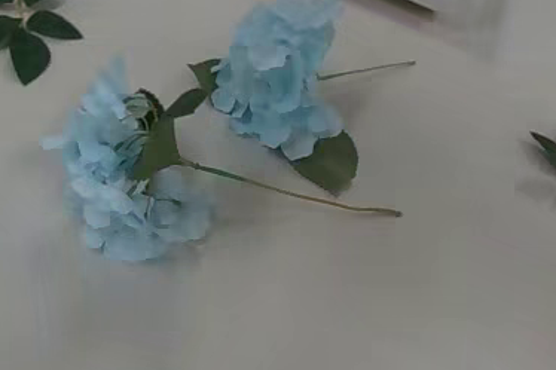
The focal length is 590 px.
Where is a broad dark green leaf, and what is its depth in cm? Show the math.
Location: (28, 55)
Edge pixels: (12, 61), (46, 44)
Apparent span = √((46 − 12)² + (61 − 44)²) = 38 px
Real span ≈ 4.0 cm
Distance = focal length × real span ÷ apparent span = 590 × 4.0 ÷ 38 = 62.1 cm
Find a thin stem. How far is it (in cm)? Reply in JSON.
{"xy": [201, 168], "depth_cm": 51.7}
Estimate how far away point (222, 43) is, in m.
0.67
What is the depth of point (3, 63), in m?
0.57
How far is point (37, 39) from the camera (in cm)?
59.7
